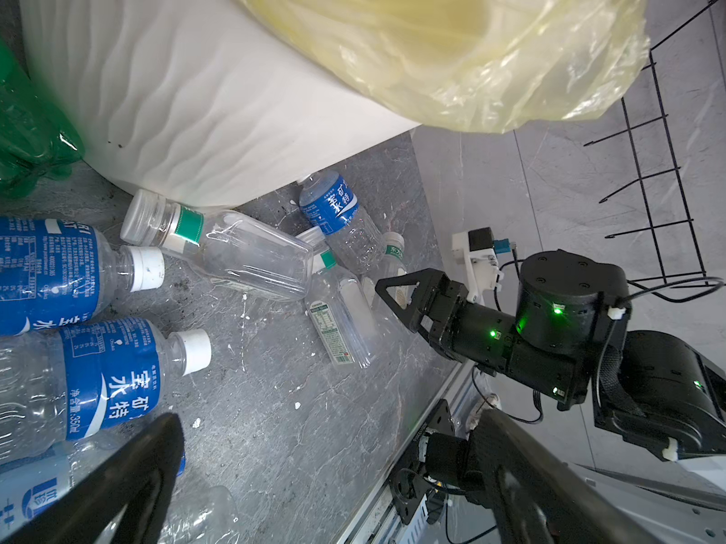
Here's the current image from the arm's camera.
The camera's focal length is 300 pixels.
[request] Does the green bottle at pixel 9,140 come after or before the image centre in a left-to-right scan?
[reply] before
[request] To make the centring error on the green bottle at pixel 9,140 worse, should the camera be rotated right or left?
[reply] right
